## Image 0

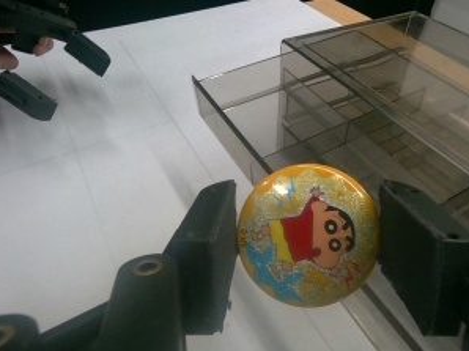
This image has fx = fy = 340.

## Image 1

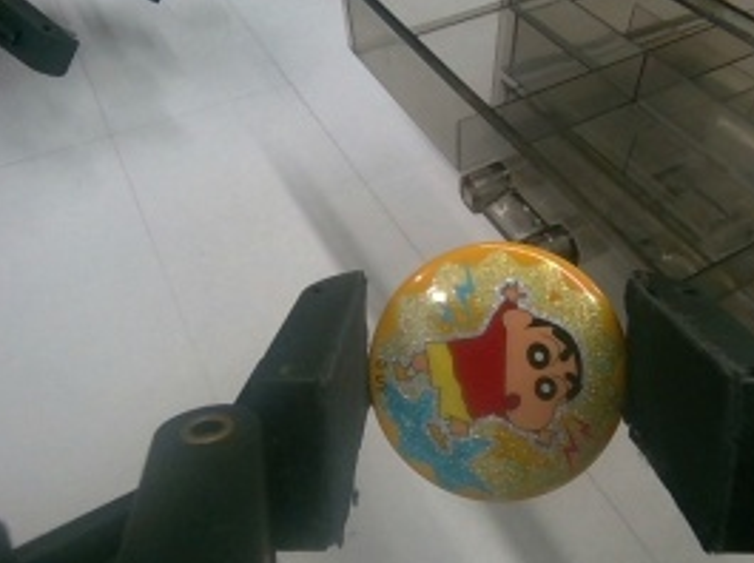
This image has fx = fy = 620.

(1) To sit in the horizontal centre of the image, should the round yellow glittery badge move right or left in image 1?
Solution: left
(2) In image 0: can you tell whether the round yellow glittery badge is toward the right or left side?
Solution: right
